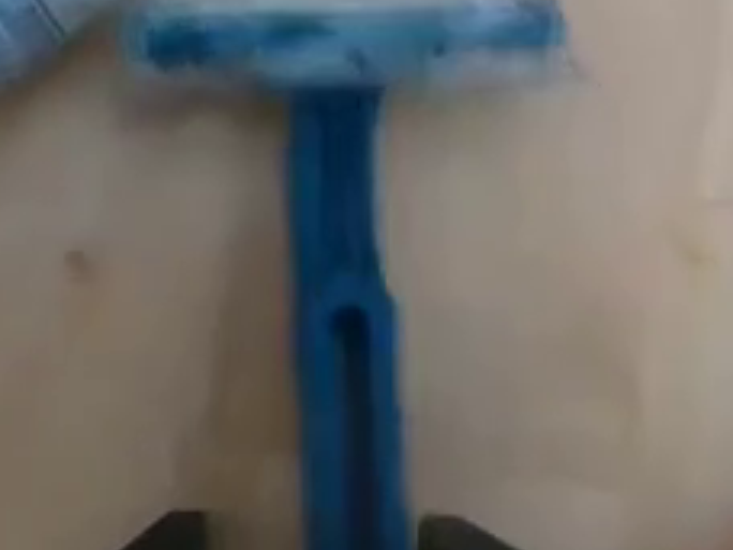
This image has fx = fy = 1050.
distance between the surface at (x=81, y=217) and the surface at (x=168, y=168) (centimetres) = 1.0
the surface at (x=599, y=332) distance from viewpoint (centimetres) = 11.5
the surface at (x=625, y=36)–the surface at (x=110, y=435) distance (centimetres) = 6.8
the surface at (x=81, y=217) z-depth (centimetres) = 10.5
the surface at (x=625, y=36) camera range (centimetres) = 11.7
depth to the surface at (x=258, y=246) (centimetres) = 10.7
